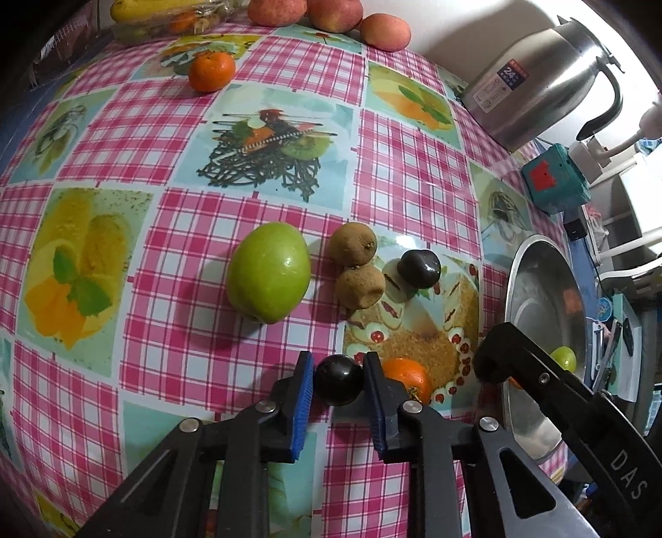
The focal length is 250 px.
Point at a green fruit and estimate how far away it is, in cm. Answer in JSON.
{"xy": [267, 281], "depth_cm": 10.1}
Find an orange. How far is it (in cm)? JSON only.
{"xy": [405, 371], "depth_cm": 12.1}
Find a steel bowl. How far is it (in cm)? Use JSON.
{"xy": [543, 297], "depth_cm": 22.5}
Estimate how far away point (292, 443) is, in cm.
6.4
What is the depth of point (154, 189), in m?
0.122
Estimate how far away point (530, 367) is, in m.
0.082
